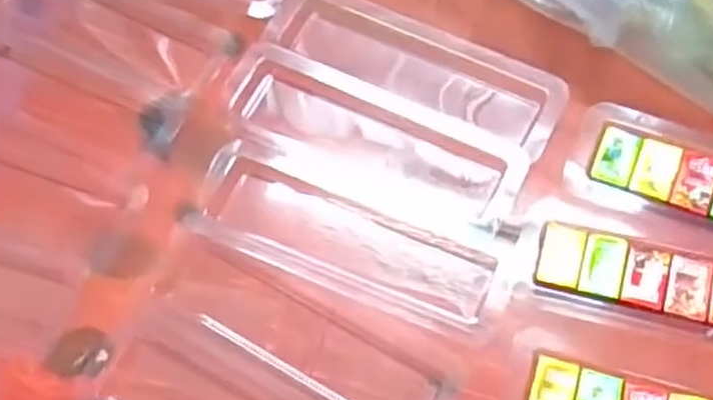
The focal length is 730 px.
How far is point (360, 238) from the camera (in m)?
0.31
